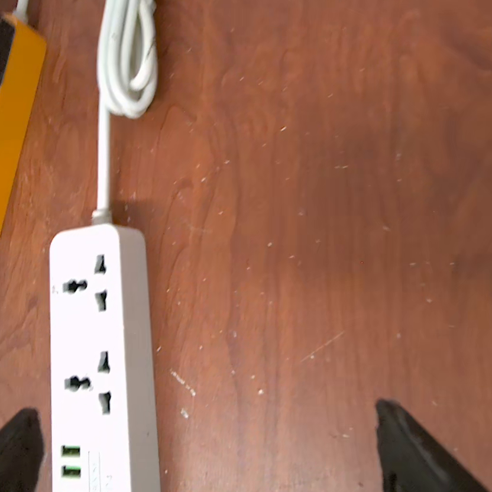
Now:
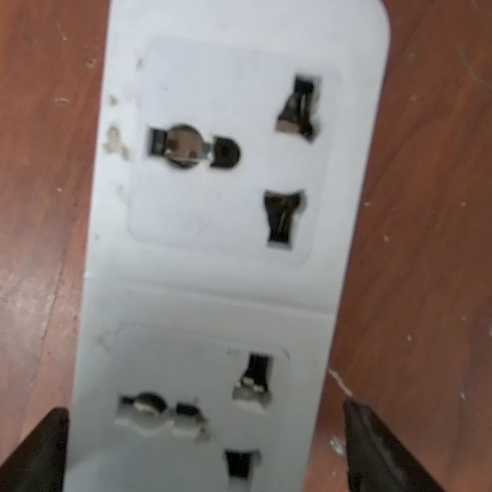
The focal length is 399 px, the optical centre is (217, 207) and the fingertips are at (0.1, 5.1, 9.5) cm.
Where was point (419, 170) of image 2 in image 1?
[184, 270]
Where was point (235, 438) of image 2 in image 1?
[101, 388]
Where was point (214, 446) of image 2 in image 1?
[95, 391]
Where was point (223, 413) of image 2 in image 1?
[96, 378]
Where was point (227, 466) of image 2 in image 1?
[100, 401]
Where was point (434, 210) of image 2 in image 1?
[193, 286]
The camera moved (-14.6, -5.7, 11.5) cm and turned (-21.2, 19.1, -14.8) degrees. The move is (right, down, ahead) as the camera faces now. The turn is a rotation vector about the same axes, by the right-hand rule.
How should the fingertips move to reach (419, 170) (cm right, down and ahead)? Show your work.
In image 1: (184, 270)
Lens distortion: small
Corrected for the turn = (184, 270) rotated by (21.2, -19.1, 14.8) degrees = (42, 89)
Parallax in x = 42 - 419 = -377 px
Pixels from centre = 42 - 217 = -175 px
Depth = (focal length · move right - pixels from centre · move ahead) / parallax = (399 · (-14.6) - (-175) · 11.5) / (-377) = (-5825.4 - (-2012.5)) / (-377) = -3812.9 / (-377) = 10.1 cm
Right of the camera = (x - centre x) · depth / focal length = (419 - 217) · 10.1 / 399 = 5.1 cm
Down from the camera = (y - centre y) · depth / focal length = (170 - 207) · 10.1 / 399 = -0.9 cm
From the fingertips = (right, down, depth) - fingertips = (5.1, -0.9, 10.1) - (0.1, 5.1, 9.5) = (5.0, -6.0, 0.6) cm
If I closed now, would that point be between the fingertips? no
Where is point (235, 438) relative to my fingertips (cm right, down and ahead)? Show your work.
In image 1: (101, 388)
Lens distortion: small
Corrected for the turn = (101, 388) rotated by (21.2, -19.1, 14.8) degrees = (-77, 190)
Parallax in x = -77 - 235 = -312 px
Pixels from centre = -77 - 217 = -294 px
Depth = (focal length · move right - pixels from centre · move ahead) / parallax = (399 · (-14.6) - (-294) · 11.5) / (-312) = (-5825.4 - (-3381)) / (-312) = -2444.4 / (-312) = 7.8 cm
Right of the camera ≈ 0.4 cm
Down from the camera ≈ 4.3 cm
From the fingertips = (right, down, depth) - fingertips = (0.4, 4.3, 7.8) - (0.1, 5.1, 9.5) = (0.3, -0.8, -1.7) cm
If I closed now, would that point be between the fingertips? maybe
